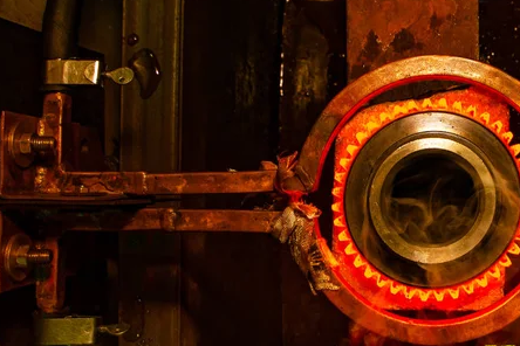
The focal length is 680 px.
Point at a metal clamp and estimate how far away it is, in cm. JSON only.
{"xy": [73, 330], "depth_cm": 44.2}
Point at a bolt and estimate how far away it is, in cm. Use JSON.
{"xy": [24, 256], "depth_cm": 42.3}
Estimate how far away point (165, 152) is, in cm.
47.2
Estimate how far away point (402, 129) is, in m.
0.450
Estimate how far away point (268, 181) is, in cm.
39.4
